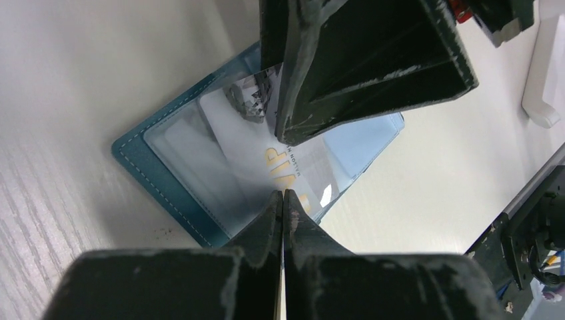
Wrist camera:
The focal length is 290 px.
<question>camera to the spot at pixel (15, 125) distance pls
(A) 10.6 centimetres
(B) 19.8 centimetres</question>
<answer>A</answer>
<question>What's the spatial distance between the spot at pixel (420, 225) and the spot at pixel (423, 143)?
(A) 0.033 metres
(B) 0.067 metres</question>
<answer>B</answer>
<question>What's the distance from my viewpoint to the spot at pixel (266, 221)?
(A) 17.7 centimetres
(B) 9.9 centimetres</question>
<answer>B</answer>
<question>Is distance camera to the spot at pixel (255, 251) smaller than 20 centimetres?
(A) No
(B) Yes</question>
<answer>B</answer>
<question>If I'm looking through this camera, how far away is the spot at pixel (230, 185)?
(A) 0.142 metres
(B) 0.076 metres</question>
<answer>A</answer>
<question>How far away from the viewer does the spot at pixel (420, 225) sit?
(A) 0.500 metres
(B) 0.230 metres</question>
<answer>B</answer>
